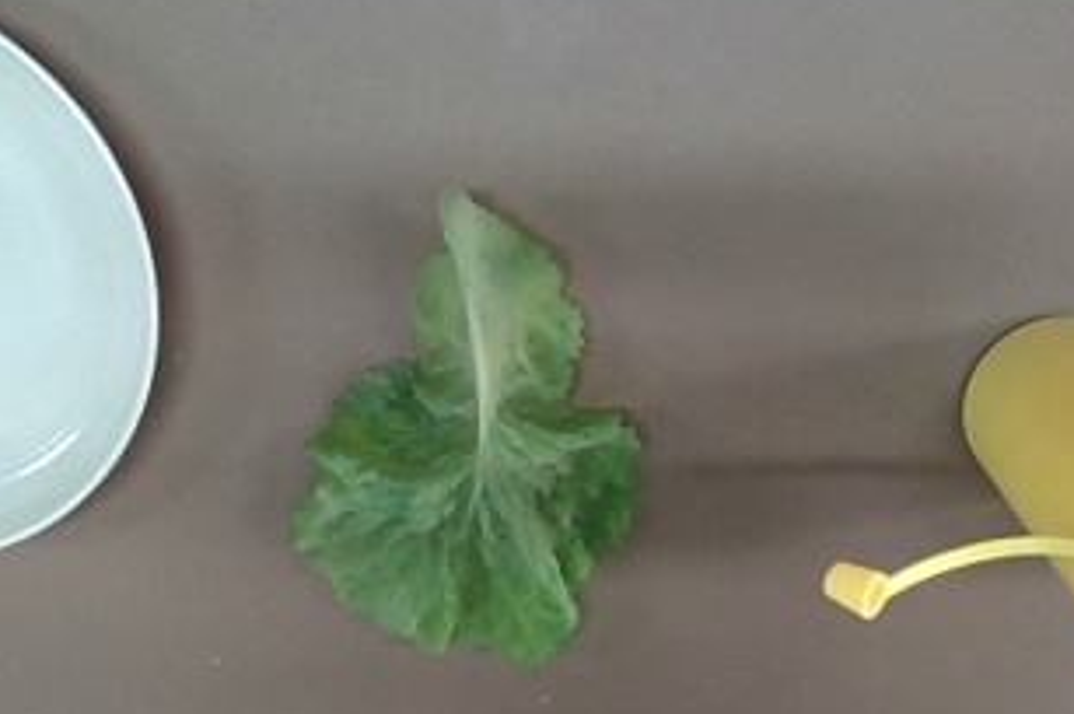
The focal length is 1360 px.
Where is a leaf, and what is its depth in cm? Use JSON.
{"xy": [467, 502], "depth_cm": 47.7}
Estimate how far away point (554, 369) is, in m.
0.465
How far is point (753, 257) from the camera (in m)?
0.463
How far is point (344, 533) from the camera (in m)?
0.492
